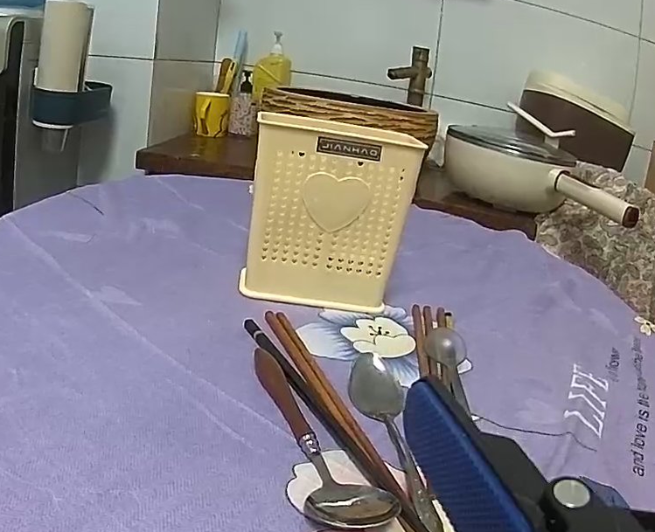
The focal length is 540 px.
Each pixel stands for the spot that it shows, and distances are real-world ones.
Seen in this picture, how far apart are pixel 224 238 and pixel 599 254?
2.396 ft

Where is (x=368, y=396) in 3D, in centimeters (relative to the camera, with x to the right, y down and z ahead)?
(3.0, 8.5, 34.9)

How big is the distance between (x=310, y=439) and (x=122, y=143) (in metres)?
0.933

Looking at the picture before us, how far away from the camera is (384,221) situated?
453 millimetres

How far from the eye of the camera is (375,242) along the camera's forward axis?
18.15 inches

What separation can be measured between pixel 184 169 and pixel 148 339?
27.00 inches

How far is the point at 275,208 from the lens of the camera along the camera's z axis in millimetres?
439

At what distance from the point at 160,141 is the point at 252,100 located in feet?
0.893

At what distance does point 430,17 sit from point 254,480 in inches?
51.20

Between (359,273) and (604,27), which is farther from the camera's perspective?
(604,27)

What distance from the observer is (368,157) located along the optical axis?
1.407 ft

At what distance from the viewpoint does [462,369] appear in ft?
1.372

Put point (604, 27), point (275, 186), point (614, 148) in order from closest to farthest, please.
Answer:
1. point (275, 186)
2. point (614, 148)
3. point (604, 27)

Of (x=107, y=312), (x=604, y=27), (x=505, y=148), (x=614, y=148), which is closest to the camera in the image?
(x=107, y=312)

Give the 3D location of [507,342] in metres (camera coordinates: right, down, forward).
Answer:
(0.165, 0.068, 0.464)

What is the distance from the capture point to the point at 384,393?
0.351 meters

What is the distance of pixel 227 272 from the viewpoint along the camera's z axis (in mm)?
504

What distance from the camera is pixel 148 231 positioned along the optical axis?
0.555 metres

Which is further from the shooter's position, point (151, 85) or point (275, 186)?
point (151, 85)

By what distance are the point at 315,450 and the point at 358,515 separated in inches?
2.44

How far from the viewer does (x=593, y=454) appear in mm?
321

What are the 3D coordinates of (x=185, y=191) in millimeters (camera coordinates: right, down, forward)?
(-190, -101, 703)

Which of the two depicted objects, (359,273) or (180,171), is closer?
(359,273)
